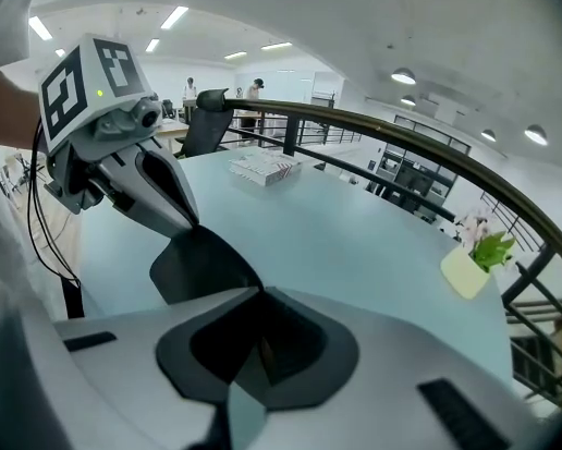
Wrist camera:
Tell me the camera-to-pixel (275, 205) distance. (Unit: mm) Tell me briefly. Pixel (275, 205) sits about 409mm away.
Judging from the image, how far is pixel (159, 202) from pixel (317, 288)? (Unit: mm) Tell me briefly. About 240mm apart.
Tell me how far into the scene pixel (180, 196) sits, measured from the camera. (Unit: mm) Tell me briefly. Looks like 147mm.
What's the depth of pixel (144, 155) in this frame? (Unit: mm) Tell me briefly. 112mm.
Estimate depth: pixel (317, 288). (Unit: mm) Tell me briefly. It's about 252mm away.
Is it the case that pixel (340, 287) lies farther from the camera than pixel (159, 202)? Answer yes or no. Yes
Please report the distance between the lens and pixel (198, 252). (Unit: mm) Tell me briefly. That's 141mm.
